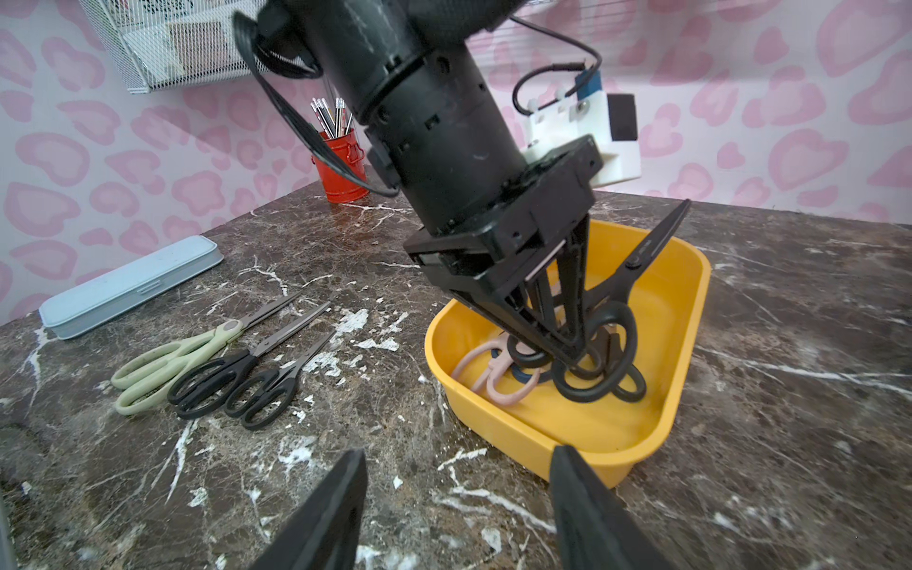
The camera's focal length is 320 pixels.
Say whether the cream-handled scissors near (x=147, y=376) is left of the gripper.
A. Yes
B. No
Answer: A
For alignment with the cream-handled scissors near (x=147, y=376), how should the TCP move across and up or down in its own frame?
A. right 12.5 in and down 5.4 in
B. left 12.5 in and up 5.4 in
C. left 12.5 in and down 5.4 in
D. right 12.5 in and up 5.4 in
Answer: C
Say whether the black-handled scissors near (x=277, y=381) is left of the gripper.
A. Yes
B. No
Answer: A
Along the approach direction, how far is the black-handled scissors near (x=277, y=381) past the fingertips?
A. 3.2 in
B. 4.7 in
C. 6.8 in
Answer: C
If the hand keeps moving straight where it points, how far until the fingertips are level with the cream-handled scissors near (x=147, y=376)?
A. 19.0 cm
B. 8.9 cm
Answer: A
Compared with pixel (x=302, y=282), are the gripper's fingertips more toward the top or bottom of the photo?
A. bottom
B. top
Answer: A
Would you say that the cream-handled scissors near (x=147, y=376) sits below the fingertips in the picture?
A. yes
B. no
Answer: B
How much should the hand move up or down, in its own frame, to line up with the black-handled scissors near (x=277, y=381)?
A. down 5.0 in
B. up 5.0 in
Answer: A
